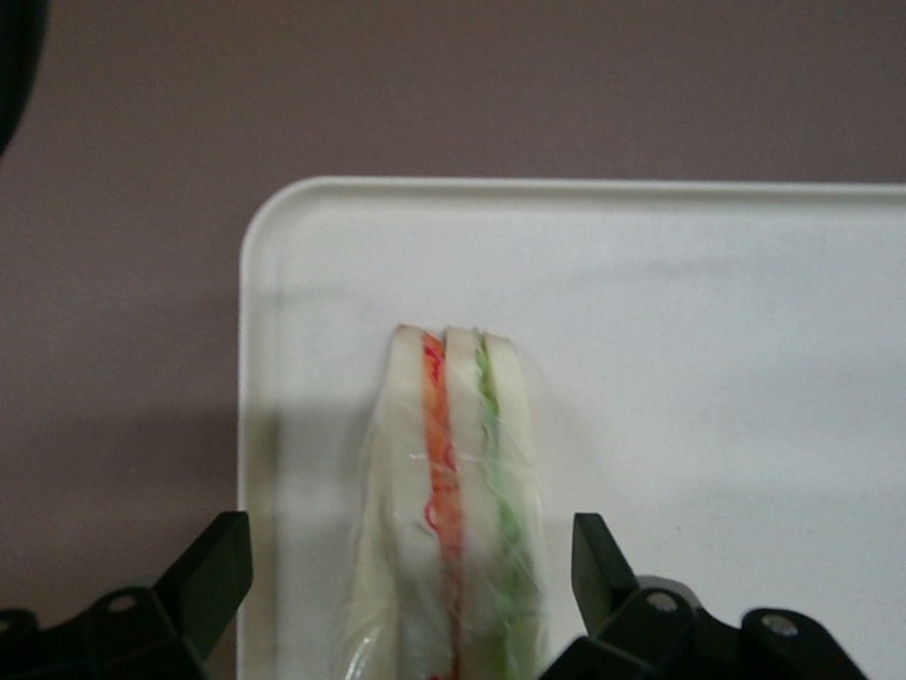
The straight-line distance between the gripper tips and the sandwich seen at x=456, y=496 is 1.8 centimetres.
